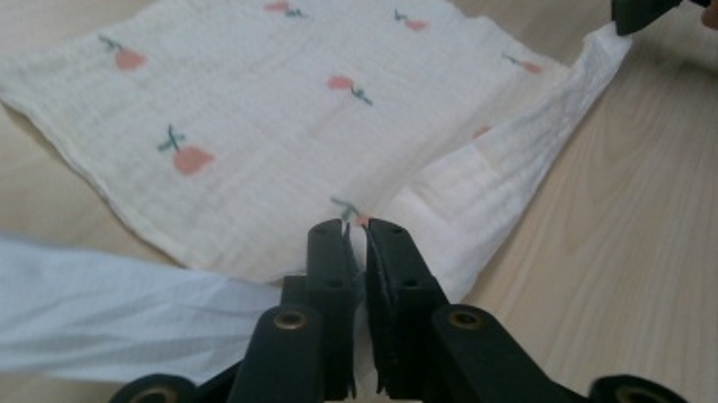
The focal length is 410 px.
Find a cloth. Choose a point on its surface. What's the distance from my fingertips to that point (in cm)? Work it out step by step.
Where the fingertips would meet: at (350, 255), depth ≈ 11.4 cm
Cloth: at (255, 118), depth ≈ 20.4 cm
Ahead = object depth - fingertip depth = 20.4 - 11.4 = 9.0 cm
Right of the fingertips ≈ -3.9 cm
Down from the fingertips ≈ -6.2 cm
Straight-line distance = sqrt(ahead^2 + right^2 + down^2) = sqrt(9.0^2 + (-3.9)^2 + (-6.2)^2) = 11.6 cm
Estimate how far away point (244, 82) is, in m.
0.218
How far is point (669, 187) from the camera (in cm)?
23.2
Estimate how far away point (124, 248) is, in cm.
15.3
